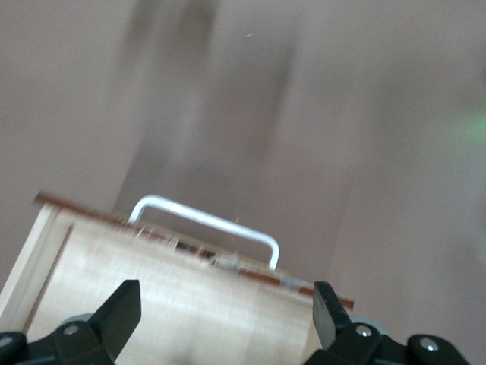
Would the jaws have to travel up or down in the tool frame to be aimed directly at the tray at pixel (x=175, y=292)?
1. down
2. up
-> 1
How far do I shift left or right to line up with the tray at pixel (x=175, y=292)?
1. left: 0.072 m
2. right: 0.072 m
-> 1
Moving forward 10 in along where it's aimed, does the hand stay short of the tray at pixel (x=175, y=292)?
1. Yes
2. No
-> 2
